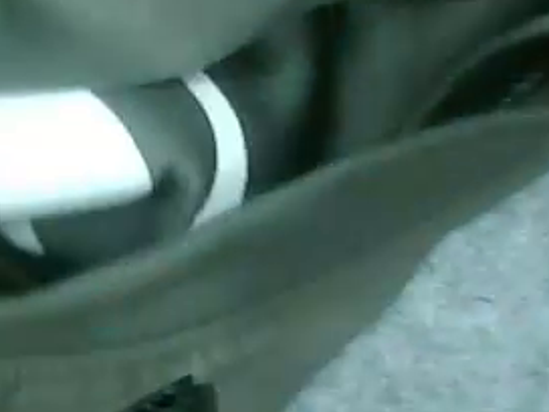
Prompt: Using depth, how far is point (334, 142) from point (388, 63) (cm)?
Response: Looks like 1.6 centimeters.

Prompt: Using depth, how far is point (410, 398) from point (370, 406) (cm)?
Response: Looks like 0.8 centimeters.

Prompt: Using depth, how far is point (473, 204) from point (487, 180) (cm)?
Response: Looks like 0.6 centimeters.

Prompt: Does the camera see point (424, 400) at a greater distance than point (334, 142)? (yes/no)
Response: Yes.

